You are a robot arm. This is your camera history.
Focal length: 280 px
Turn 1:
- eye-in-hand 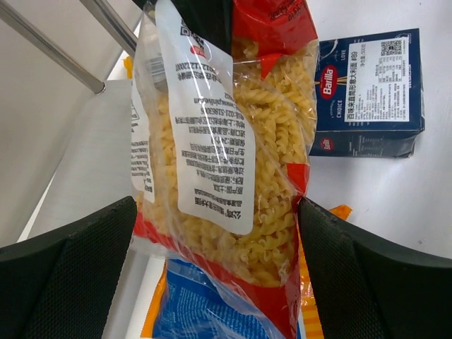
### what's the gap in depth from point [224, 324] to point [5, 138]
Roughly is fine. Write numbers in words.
two hundred thirty-one millimetres

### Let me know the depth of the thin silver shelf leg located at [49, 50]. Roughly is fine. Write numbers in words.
four hundred thirty-three millimetres

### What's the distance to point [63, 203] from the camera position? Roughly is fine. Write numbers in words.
four hundred fifty-five millimetres

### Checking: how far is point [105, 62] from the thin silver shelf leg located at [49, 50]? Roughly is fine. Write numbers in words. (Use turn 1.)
two hundred forty-six millimetres

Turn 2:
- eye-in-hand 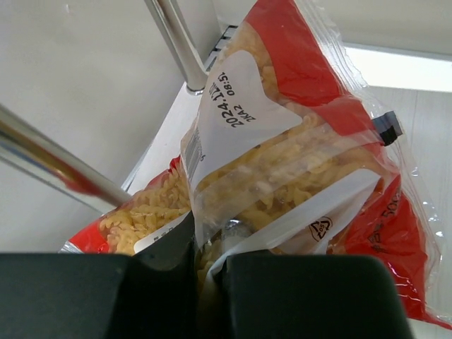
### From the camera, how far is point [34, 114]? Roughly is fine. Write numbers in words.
two hundred seventy-six millimetres

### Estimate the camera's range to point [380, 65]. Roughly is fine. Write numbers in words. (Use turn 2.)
three hundred sixty-two millimetres

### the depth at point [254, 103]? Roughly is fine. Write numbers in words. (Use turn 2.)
one hundred millimetres

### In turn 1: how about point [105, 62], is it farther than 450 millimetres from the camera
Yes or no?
yes

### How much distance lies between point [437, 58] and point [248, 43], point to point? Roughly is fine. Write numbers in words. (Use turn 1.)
three hundred seventy-four millimetres

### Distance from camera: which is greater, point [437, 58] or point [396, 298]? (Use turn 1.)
point [437, 58]

